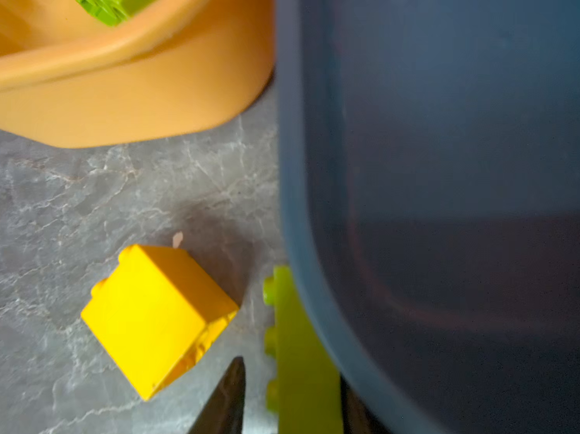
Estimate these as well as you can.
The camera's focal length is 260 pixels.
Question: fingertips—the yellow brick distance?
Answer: 49 millimetres, roughly.

